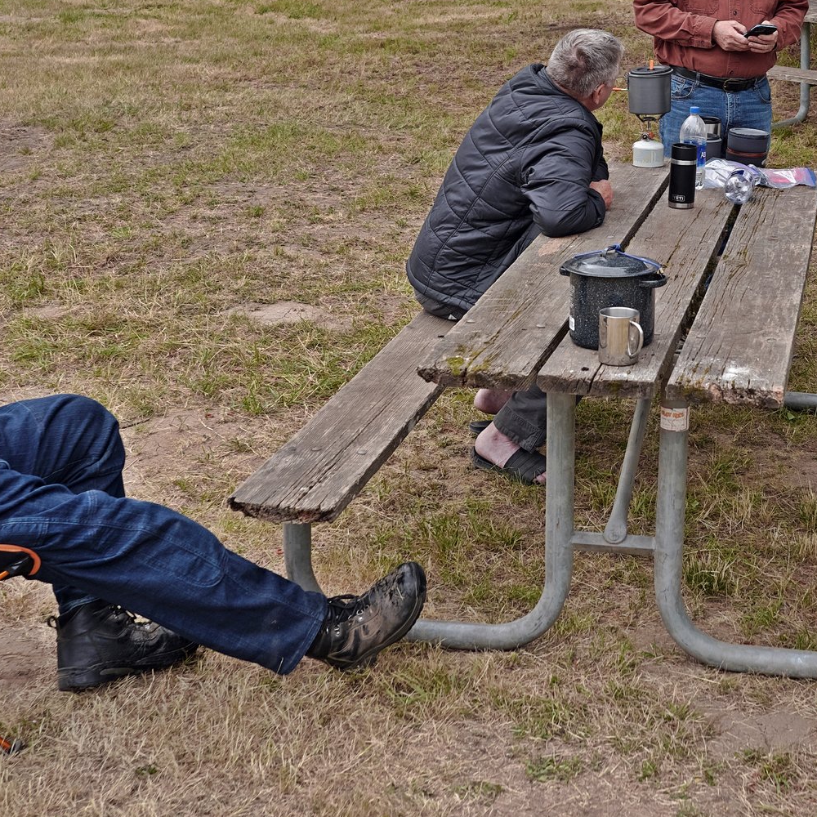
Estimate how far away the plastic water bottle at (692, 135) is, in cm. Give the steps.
Edge pixels: (699, 110), (696, 165)
Actual size ≈ 17.3 cm
Size in pixels = √((699 − 696)² + (165 − 110)²) = 55 px
Focal length ≈ 1570 px
Distance from the camera = focal length × actual size ÷ size in pixels = 1570 × 17.3 ÷ 55 = 493.8 cm
